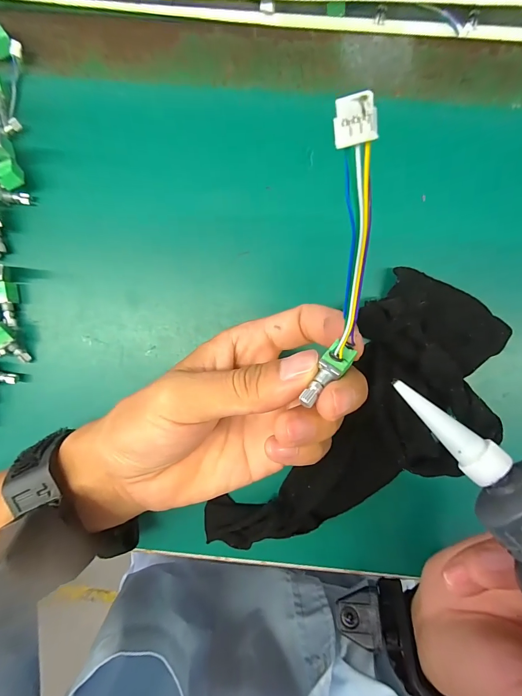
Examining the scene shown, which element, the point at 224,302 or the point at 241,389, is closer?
the point at 241,389

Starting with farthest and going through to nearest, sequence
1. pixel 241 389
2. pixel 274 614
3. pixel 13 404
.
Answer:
pixel 274 614 > pixel 13 404 > pixel 241 389

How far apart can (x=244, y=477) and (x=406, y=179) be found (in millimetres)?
224

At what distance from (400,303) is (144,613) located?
26.3 cm

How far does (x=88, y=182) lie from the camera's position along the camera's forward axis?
215 mm

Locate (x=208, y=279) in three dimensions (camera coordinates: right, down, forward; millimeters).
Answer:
(-34, -43, 218)

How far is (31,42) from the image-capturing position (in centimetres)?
21.3

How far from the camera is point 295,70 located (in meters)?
0.212

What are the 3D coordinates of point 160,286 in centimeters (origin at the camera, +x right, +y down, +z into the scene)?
(-6.5, -3.9, 22.0)

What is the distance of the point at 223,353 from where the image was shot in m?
0.171

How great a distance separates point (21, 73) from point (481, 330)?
0.320m

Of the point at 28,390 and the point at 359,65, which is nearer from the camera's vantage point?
the point at 359,65

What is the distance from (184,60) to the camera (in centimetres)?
21.4

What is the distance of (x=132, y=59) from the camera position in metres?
0.213

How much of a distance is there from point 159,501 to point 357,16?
0.316m

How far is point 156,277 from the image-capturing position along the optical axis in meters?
0.220

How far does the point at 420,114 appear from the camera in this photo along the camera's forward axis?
0.215 metres

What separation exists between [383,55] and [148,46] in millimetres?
145

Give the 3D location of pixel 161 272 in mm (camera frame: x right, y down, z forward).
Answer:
(-64, -48, 219)

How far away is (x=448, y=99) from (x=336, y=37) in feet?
0.261

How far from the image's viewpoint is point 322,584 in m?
0.289

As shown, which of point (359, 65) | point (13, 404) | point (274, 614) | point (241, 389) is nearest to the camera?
point (241, 389)

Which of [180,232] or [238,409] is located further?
[180,232]
